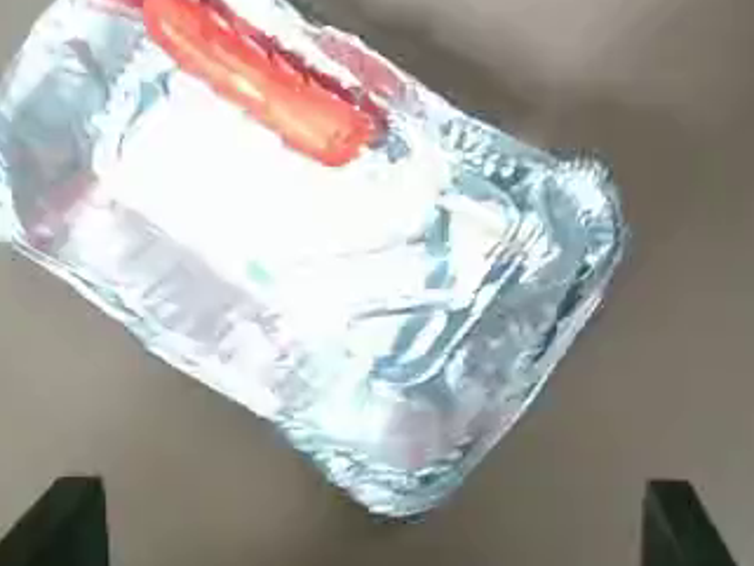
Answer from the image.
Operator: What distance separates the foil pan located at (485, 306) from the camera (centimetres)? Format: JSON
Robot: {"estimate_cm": 35.0}
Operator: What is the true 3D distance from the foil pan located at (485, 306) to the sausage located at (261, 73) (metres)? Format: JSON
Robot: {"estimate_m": 0.121}
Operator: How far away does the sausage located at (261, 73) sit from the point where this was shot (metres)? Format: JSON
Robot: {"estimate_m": 0.337}
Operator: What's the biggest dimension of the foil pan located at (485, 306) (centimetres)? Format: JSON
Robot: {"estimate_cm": 23.4}
